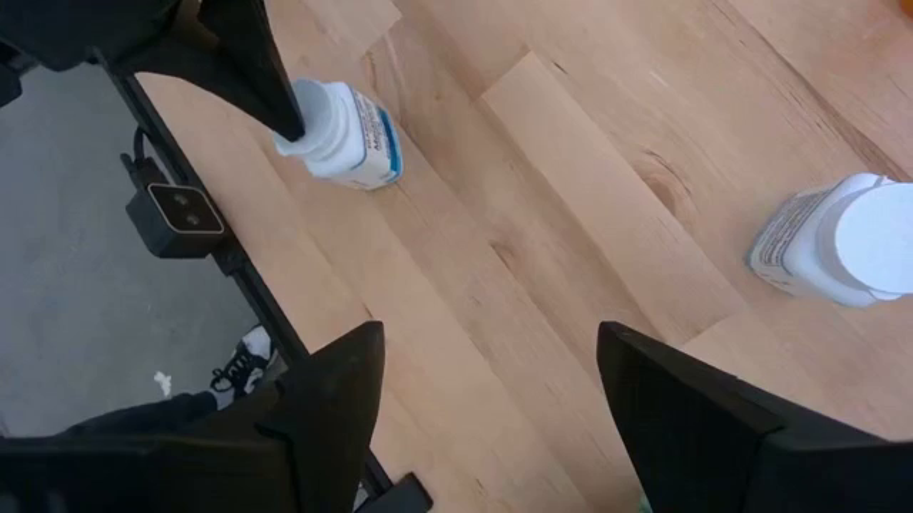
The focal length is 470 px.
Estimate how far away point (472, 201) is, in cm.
29.3
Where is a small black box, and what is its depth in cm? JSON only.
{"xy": [173, 214], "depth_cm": 30.9}
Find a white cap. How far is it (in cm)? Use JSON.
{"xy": [866, 242], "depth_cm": 16.3}
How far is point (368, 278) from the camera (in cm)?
31.5
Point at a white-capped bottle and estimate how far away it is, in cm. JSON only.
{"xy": [347, 148], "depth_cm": 24.2}
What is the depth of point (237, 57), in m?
0.199
